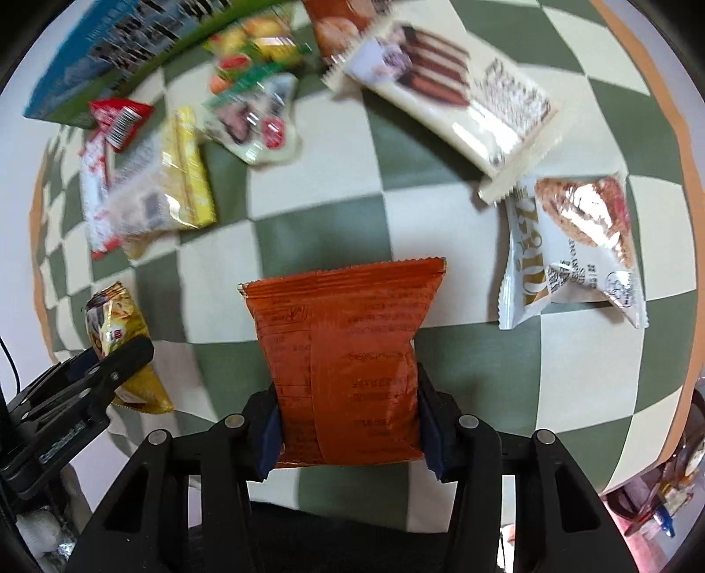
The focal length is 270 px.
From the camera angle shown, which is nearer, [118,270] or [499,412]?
[499,412]

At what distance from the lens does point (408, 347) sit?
0.090m

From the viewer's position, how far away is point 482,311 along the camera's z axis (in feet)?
0.449

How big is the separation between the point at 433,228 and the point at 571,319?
99 millimetres

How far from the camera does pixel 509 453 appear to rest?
64 millimetres

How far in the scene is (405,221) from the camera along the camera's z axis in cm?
14.2

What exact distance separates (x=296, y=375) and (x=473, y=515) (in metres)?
0.072

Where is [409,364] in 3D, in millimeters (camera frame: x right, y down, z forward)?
(20, 23, 90)

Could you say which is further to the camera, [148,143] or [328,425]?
[148,143]

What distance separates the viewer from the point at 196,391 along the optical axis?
0.663 feet

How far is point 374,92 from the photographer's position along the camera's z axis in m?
0.131

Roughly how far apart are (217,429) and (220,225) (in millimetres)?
144

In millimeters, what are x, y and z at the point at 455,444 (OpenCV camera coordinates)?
(32, 44, 70)

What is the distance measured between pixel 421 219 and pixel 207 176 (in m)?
0.152

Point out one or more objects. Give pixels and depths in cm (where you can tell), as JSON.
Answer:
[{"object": "white cookie packet", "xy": [573, 246]}, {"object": "orange snack bag", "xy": [347, 352], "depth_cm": 9.1}, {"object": "chocolate cake bar", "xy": [449, 92]}]

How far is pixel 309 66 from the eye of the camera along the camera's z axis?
135mm

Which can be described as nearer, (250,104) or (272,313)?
(272,313)

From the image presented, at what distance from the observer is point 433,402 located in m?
0.088
